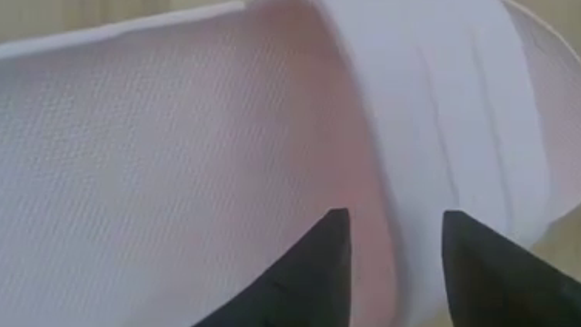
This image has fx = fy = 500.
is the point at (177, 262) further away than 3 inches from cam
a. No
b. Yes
b
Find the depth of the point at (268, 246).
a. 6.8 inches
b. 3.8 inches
a
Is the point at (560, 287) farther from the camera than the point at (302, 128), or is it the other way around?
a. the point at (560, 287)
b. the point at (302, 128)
b
